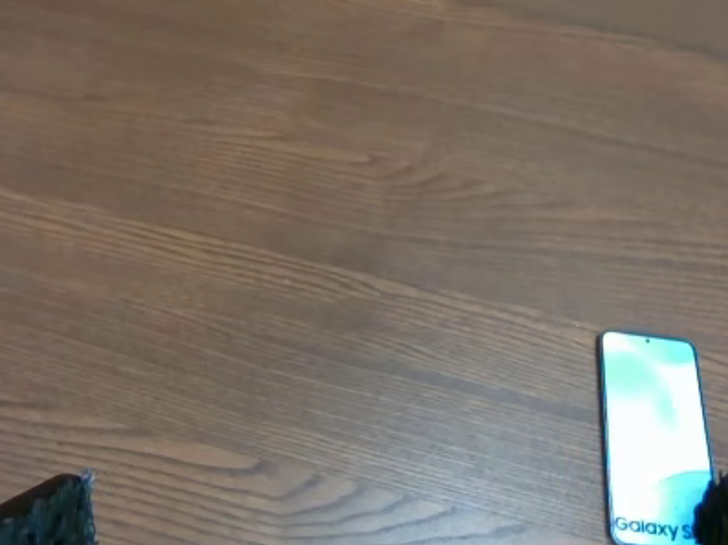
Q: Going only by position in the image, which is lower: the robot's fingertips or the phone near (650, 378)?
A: The robot's fingertips.
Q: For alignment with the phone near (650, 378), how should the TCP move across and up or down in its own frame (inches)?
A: Right: 8.0 inches and down: 7.0 inches.
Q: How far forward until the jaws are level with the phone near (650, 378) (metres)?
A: About 0.304 metres.
